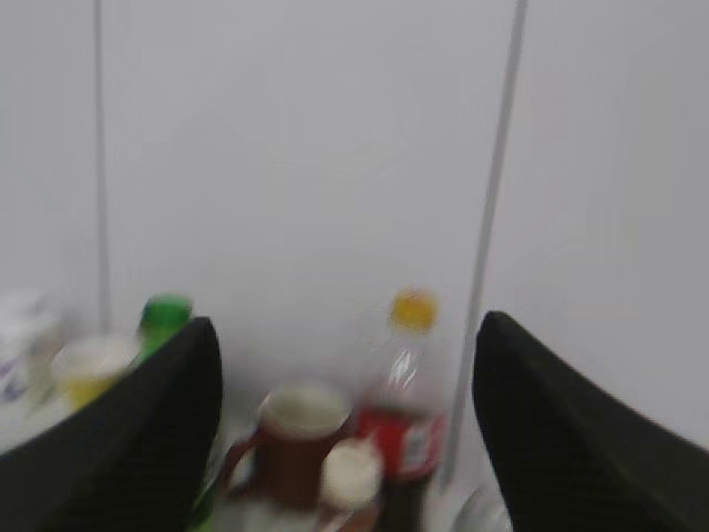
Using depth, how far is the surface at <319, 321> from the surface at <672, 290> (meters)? Roughly 0.312 meters in a straight line.
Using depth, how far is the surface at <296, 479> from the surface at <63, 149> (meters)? Roughly 0.430 meters in a straight line.
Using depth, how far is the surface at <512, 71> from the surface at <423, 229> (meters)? Roughly 0.150 meters in a straight line.
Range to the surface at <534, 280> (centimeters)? 46.8 centimeters from the camera.
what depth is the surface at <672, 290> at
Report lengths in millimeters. 436 millimeters, roughly.
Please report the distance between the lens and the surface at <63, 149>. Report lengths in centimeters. Roughly 59.9 centimeters from the viewpoint.
